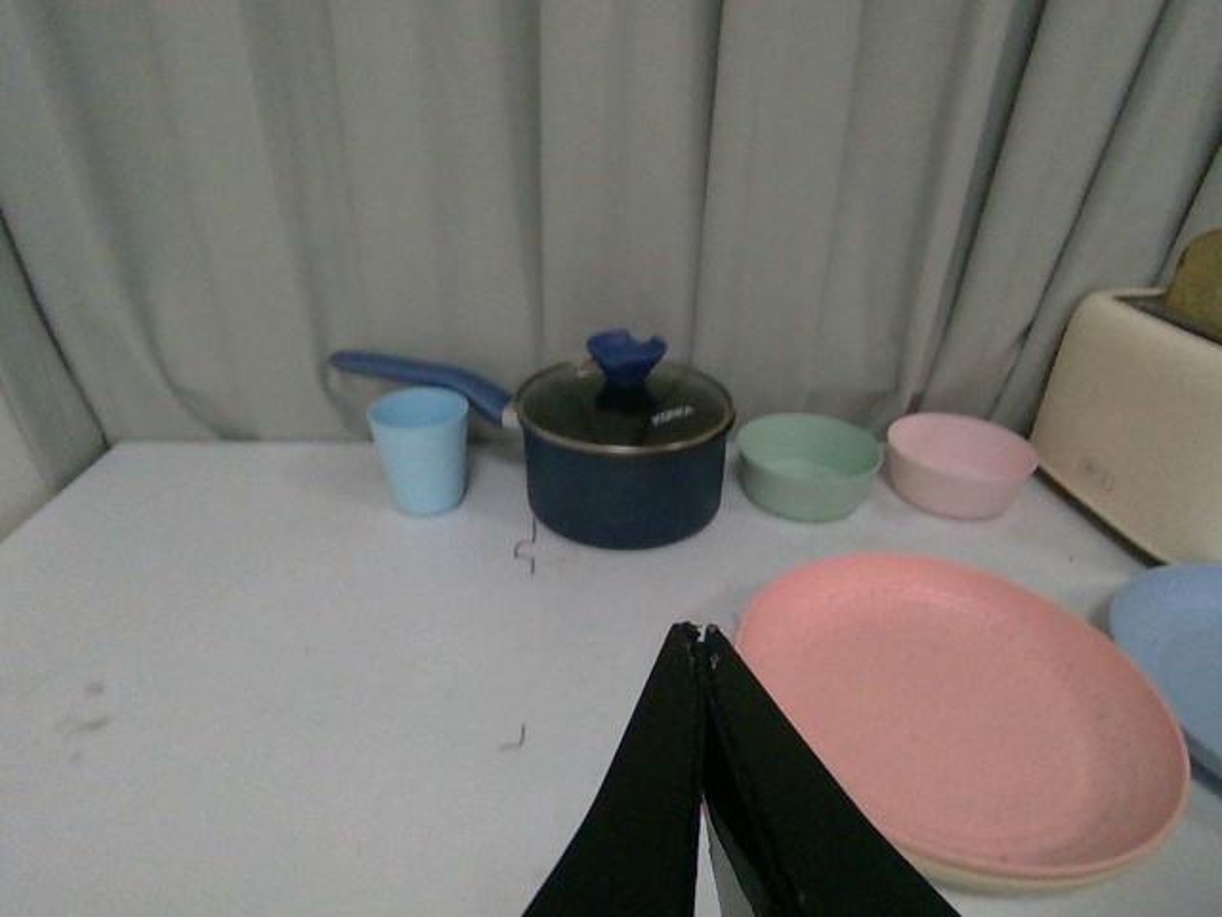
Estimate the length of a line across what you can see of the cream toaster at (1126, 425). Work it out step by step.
Physical size ~ 20.5 cm
Edges: (1126, 291), (1126, 539)
Apparent size = 539 - 291 = 248 px
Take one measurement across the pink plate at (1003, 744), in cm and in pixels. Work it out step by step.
Physical size ~ 22.5 cm
Edges: (822, 561), (1127, 867)
Apparent size = sqrt((1127 - 822)**2 + (867 - 561)**2) = 432 px
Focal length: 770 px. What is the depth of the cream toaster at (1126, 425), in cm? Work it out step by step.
Depth = focal length * physical size / apparent size = 770 * 20.5 / 248 = 63.6 cm
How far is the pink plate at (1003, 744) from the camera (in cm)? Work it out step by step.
Depth = focal length * physical size / apparent size = 770 * 22.5 / 432 = 40.1 cm
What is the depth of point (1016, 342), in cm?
67.2
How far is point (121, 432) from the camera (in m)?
0.688
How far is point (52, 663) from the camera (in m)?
0.463
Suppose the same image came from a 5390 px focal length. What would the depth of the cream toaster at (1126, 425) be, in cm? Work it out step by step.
Depth = focal length * physical size / apparent size = 5390 * 20.5 / 248 = 445.5 cm
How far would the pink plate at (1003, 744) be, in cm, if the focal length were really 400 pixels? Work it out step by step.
Depth = focal length * physical size / apparent size = 400 * 22.5 / 432 = 20.8 cm
